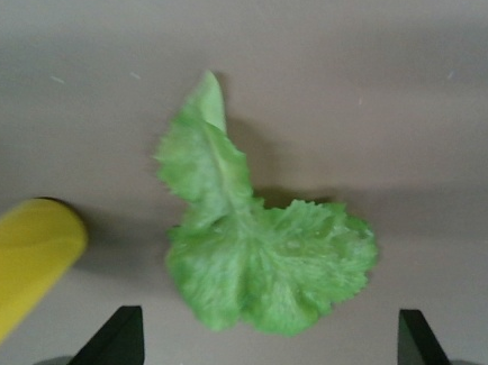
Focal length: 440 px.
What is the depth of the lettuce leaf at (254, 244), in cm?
27.5
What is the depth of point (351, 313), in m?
0.285
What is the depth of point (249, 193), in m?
0.238
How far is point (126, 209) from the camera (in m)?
0.261
